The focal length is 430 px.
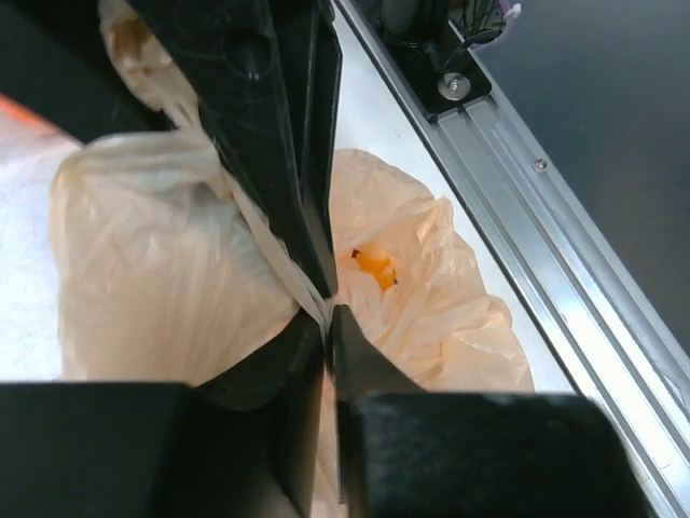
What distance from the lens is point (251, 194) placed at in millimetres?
100

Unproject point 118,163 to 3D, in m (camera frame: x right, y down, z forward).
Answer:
(-0.048, -0.021, 0.090)

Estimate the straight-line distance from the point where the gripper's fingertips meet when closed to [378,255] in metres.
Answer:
0.08

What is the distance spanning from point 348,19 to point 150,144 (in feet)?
1.32

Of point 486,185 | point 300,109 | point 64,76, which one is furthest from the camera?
point 486,185

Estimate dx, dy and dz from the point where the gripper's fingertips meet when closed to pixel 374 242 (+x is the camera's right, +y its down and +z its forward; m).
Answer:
(0.022, -0.028, 0.072)

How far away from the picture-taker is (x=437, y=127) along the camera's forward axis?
1.261ft

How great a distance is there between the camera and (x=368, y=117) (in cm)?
38.7

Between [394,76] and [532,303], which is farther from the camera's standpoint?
[394,76]

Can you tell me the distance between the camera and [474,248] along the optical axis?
1.149ft

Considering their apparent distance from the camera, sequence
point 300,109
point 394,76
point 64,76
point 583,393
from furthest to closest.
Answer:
point 394,76 → point 583,393 → point 300,109 → point 64,76

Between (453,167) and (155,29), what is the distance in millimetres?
333

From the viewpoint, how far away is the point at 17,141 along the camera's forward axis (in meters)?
0.38

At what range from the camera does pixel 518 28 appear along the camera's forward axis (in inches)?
16.39

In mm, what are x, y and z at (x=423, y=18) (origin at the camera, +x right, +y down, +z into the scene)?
(70, -215, 369)

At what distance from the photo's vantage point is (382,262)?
0.22 meters

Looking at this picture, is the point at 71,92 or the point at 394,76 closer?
the point at 71,92

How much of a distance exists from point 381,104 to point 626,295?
0.869 ft

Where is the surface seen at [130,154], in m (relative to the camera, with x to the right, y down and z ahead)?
(-0.044, -0.023, 0.088)

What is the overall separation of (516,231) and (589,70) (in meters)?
0.19

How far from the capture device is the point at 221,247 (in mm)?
108

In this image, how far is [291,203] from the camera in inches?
4.00

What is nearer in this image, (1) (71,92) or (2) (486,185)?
(1) (71,92)

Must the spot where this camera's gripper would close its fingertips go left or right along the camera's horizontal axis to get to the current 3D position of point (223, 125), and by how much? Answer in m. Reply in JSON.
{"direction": "left", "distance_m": 0.019}

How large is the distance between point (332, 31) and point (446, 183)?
0.860 feet

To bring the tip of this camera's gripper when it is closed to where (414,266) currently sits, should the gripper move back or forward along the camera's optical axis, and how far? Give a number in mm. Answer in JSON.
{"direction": "forward", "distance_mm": 74}

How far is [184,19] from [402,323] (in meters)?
0.17
